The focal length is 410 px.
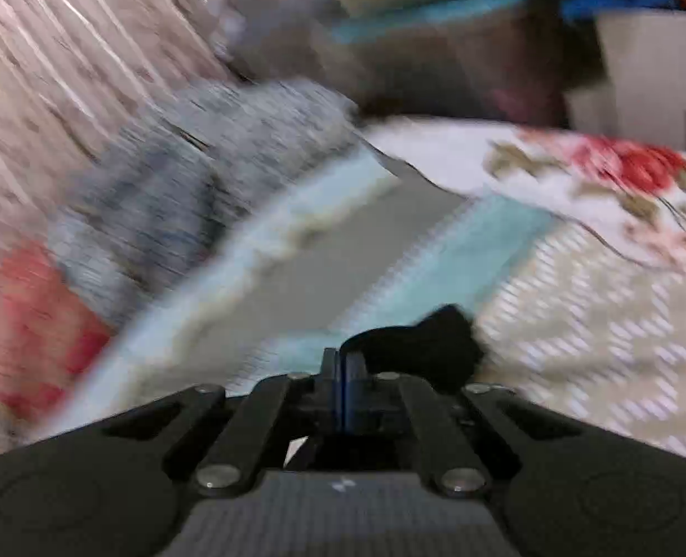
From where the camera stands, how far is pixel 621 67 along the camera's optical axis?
0.921ft

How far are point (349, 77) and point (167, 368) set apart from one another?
19.45 inches

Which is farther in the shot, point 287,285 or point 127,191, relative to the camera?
point 127,191

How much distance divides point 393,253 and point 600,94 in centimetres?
27.1

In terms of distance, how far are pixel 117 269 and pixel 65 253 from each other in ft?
0.346

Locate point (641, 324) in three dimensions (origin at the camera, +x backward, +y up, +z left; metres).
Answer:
(-0.193, -0.029, -0.172)

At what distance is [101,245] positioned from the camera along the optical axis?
0.554m

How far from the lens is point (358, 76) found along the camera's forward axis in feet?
1.896

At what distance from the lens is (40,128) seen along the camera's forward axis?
859mm

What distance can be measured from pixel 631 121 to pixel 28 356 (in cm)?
84.1

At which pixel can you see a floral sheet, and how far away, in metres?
(628,192), 0.271 metres

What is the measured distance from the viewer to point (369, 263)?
372 mm

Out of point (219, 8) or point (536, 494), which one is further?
point (219, 8)

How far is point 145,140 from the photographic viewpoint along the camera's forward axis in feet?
2.119

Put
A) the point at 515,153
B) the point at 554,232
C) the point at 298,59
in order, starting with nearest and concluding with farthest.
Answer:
the point at 554,232
the point at 515,153
the point at 298,59

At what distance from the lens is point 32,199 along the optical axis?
92.0 cm

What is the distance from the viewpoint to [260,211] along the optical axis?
1.816 feet

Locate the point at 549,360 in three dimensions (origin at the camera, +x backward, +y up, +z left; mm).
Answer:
(-212, -48, -118)
